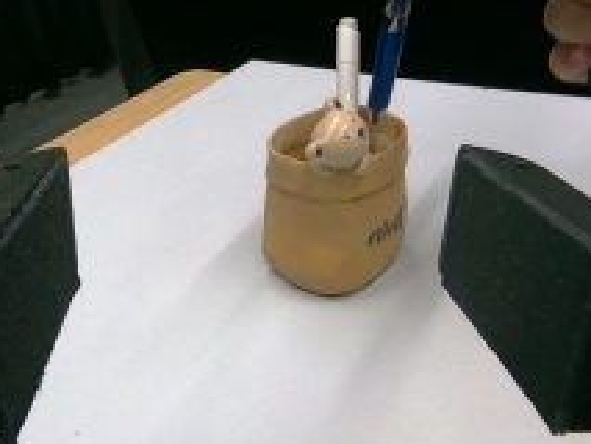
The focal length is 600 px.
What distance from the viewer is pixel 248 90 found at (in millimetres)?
605

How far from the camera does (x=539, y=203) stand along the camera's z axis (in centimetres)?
9.2

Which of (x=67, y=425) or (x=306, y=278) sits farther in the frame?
(x=306, y=278)

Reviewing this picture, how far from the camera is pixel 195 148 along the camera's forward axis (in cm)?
49.7

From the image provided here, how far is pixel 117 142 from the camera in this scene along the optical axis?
0.516 meters

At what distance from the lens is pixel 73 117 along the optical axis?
2.307m

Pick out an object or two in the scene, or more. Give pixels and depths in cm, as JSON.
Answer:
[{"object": "white pen", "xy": [348, 56], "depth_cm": 34.3}]

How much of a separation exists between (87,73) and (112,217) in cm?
253.6

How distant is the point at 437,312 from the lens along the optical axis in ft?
1.050

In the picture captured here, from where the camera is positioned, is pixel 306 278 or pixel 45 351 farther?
pixel 306 278

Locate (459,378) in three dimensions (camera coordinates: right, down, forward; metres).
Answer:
(0.072, 0.070, 0.282)

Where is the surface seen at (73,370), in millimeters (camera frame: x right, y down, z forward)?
(-111, 75, 291)

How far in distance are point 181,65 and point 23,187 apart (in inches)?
59.51

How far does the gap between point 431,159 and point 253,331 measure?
8.47 inches

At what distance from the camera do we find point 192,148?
497 mm

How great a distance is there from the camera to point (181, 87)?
2.205ft

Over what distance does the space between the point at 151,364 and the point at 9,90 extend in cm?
241.3

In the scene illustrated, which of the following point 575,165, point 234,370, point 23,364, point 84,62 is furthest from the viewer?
point 84,62
